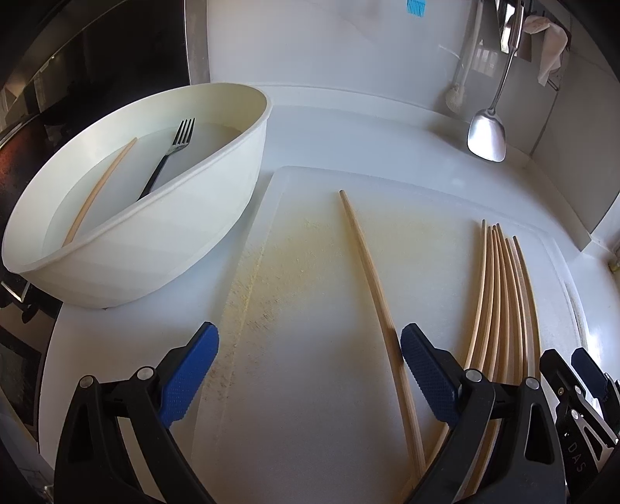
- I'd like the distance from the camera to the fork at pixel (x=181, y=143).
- 212 mm
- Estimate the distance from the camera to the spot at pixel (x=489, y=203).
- 231 mm
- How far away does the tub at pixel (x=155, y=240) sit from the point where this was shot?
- 98 mm
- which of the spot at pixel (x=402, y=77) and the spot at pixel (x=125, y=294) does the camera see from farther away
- The spot at pixel (x=402, y=77)
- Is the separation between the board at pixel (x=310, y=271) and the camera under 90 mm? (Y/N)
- N
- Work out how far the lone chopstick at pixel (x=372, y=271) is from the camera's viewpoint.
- 144 mm
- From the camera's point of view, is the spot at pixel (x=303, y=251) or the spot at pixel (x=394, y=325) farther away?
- The spot at pixel (x=303, y=251)
